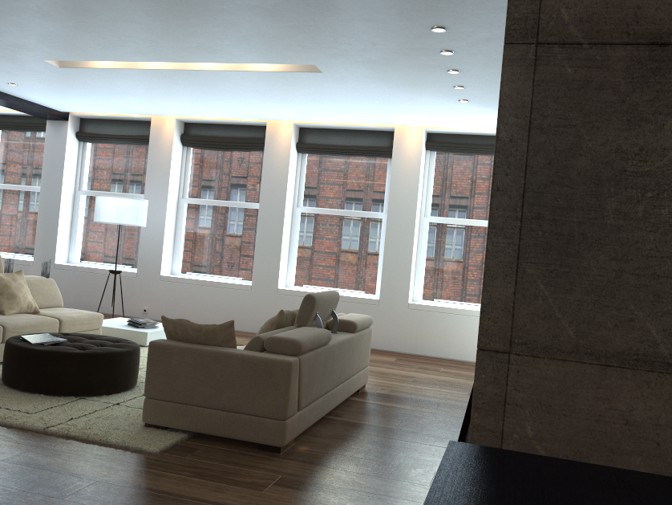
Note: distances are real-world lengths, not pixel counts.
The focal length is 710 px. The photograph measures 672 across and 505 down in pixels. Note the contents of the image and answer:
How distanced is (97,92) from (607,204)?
792 cm

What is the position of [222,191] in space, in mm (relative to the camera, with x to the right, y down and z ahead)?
(-1703, -914, 10598)

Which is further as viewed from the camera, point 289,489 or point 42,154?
point 42,154

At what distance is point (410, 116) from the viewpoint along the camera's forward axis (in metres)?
8.73

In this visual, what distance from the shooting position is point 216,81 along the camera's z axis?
7.67 m

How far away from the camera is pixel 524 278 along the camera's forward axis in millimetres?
2321

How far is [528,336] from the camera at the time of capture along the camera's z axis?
2.31 m

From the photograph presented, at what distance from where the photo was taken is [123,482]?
368 cm

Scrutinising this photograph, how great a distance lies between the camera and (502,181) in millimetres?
2342

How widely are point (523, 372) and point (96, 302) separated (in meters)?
9.38

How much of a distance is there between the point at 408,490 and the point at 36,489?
1962mm

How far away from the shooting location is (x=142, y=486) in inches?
144

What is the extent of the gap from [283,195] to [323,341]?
5.08 metres

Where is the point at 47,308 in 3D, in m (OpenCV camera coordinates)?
(-3.06, 0.60, 7.47)

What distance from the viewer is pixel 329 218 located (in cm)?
1014

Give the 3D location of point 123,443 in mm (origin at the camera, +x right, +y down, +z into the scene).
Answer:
(-1283, 1149, 4268)

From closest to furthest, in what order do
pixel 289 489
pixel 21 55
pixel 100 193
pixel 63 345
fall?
pixel 289 489 < pixel 63 345 < pixel 21 55 < pixel 100 193

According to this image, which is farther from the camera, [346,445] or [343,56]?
[343,56]

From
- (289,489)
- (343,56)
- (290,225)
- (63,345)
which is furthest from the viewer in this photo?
(290,225)

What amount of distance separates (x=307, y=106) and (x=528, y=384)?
6753mm

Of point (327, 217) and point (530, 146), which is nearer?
point (530, 146)

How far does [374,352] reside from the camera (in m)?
9.38

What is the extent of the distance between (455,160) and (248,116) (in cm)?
290
